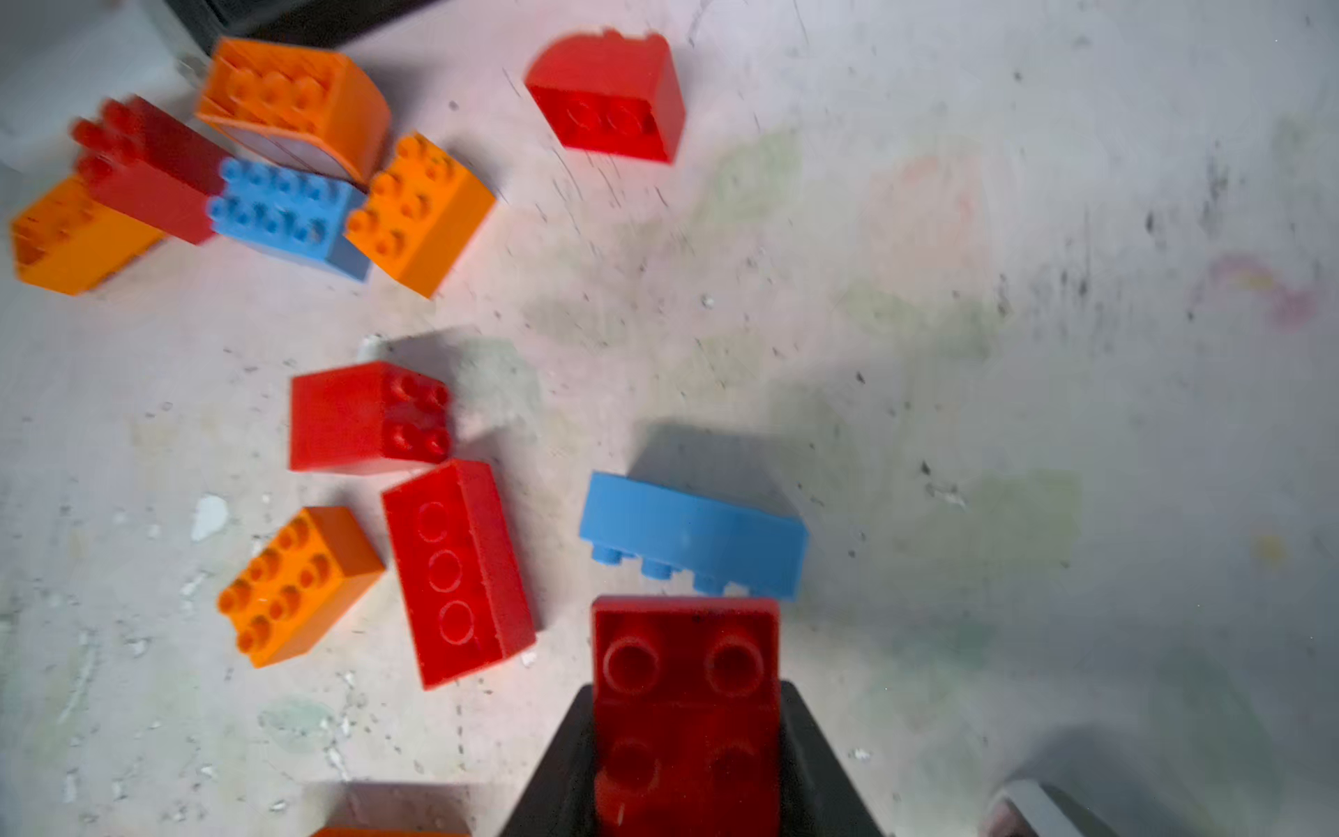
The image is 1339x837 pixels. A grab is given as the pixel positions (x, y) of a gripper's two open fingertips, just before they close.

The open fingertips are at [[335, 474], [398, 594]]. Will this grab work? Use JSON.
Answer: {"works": false, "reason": "blocked"}

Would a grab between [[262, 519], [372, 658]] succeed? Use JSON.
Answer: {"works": true}

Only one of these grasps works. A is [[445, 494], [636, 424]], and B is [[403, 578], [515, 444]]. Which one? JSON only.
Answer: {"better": "B", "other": "finger_hits_object"}

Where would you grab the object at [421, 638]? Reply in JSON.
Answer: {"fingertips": [[391, 614], [580, 562]]}

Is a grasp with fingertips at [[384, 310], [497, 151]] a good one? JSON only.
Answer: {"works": true}

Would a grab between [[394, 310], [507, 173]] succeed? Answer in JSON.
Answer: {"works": true}

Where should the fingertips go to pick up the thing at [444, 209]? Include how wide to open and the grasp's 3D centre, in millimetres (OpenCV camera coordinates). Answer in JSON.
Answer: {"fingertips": [[403, 316], [470, 139]], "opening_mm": 74, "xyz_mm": [-99, -80, 194]}

